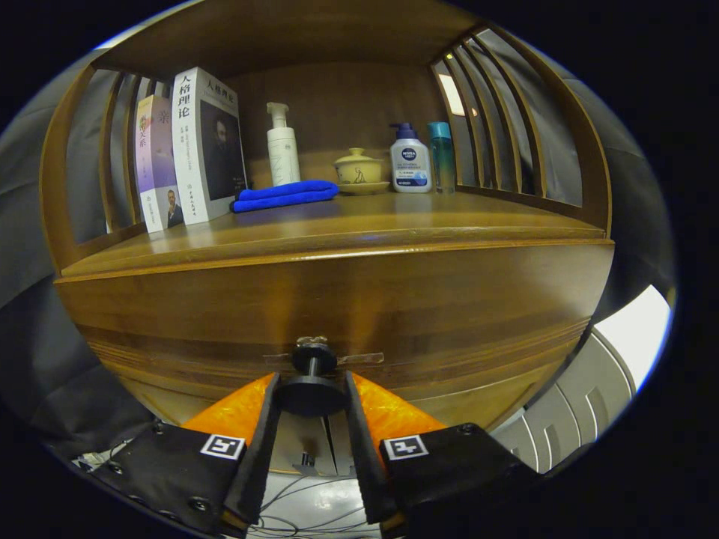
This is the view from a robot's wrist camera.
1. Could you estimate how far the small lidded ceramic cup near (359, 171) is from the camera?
The camera is separated from the small lidded ceramic cup near (359, 171) by 0.322 meters.
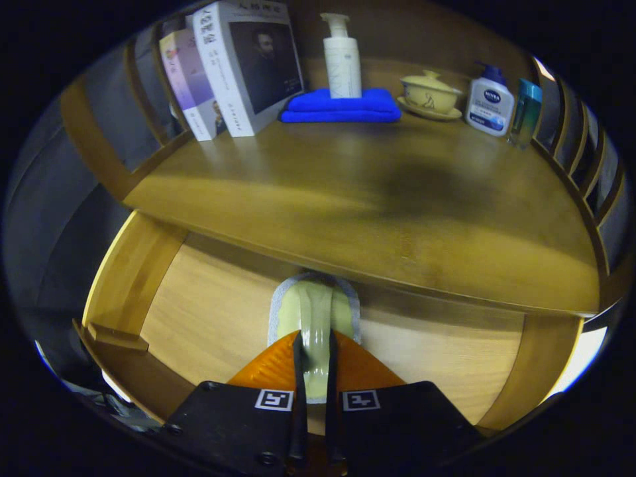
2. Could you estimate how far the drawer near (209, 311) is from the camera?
The camera is separated from the drawer near (209, 311) by 0.229 meters.
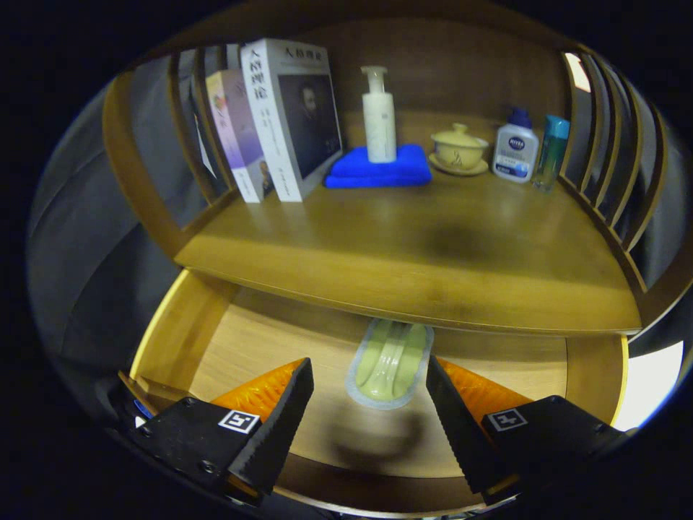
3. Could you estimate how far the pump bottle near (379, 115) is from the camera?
The camera is separated from the pump bottle near (379, 115) by 0.262 meters.
